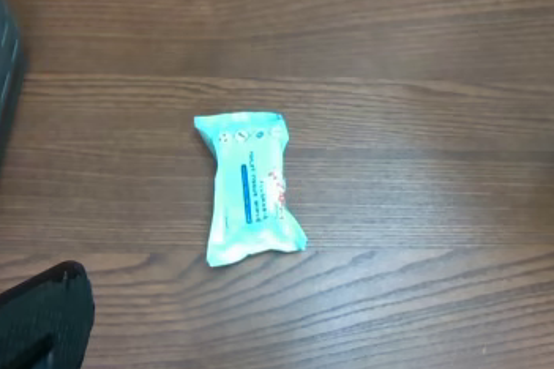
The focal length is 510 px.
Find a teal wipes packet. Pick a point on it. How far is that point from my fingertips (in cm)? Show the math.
Where the fingertips would meet: pixel (348, 291), depth ≈ 9.5 cm
Teal wipes packet: pixel (254, 227), depth ≈ 39.8 cm
Forward = object depth - fingertip depth = 39.8 - 9.5 = 30.3 cm
Right of the fingertips ≈ -7.6 cm
Down from the fingertips ≈ 5.8 cm
Distance = sqrt(forward^2 + right^2 + down^2) = sqrt(30.3^2 + (-7.6)^2 + 5.8^2) = 31.8 cm
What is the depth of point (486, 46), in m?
0.533
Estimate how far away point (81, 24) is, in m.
0.488
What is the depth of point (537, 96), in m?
0.517
